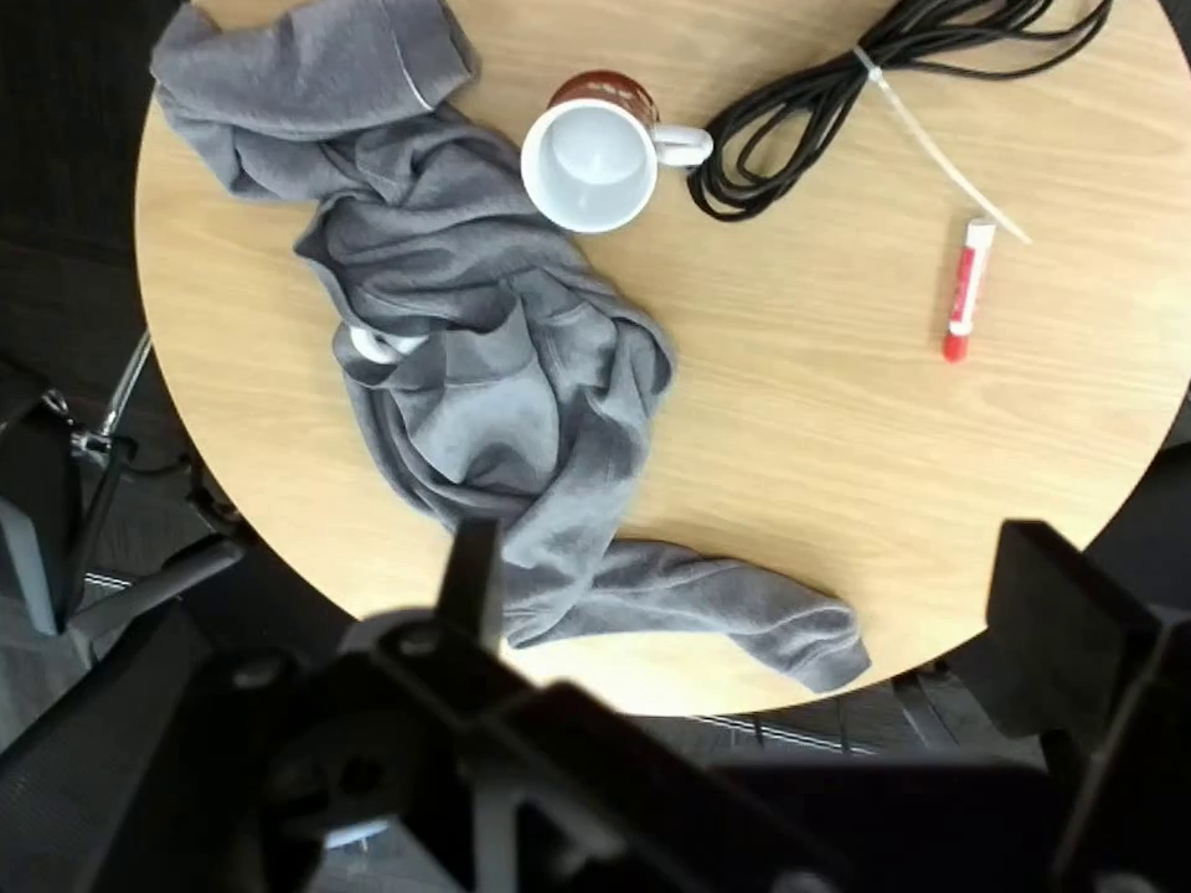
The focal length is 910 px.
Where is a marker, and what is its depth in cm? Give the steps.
Location: (967, 293)
Edges: (949, 361), (982, 220)
Size in the image = √((982 - 949)² + (361 - 220)²) = 145 px
Physical size ≈ 11.7 cm
Depth = focal length × physical size / size in the image = 910 × 11.7 / 145 = 73.4 cm
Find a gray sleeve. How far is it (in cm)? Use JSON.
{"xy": [713, 607], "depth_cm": 89.3}
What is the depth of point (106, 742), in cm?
129.4
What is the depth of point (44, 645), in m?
2.437
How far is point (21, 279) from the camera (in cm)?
166.6
